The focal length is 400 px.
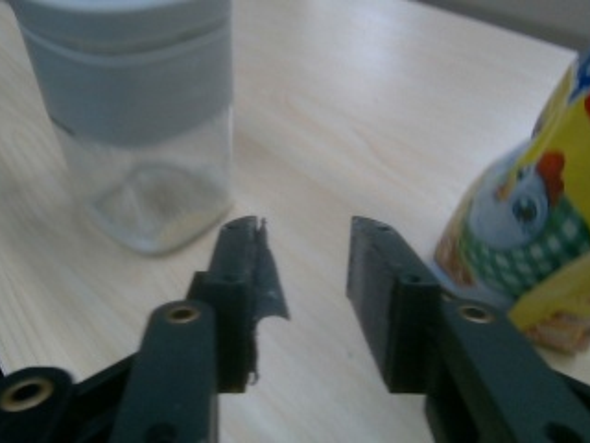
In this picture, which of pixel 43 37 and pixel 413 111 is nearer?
pixel 43 37

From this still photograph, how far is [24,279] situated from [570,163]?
0.744 feet

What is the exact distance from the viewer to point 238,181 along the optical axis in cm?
25.2

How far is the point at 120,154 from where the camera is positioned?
159mm

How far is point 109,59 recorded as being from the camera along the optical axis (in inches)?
5.20

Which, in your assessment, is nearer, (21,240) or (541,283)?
(541,283)

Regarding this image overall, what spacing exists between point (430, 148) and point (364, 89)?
3.63 inches

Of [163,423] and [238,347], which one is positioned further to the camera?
[238,347]

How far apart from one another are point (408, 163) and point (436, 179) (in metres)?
0.02

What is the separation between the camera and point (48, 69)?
0.14 metres

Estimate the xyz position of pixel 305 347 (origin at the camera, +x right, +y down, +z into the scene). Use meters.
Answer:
(0.004, 0.056, 0.176)

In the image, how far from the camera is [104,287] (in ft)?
0.62

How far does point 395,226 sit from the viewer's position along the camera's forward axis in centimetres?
23.7

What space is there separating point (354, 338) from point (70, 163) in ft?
0.51

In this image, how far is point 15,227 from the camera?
0.21m

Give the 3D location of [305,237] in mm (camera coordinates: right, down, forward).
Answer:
(5, 9, 223)

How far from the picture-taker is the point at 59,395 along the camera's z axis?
0.05 m
